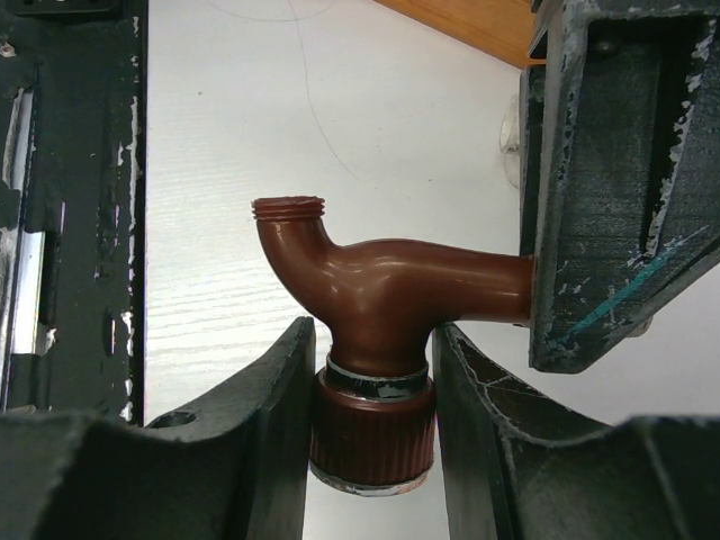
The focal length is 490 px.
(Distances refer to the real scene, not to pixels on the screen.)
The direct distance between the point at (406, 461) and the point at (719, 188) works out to 0.094 metres.
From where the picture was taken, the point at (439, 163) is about 0.311 metres away.
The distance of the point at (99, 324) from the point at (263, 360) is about 0.193 metres.
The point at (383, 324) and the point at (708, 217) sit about 0.076 metres from each other.
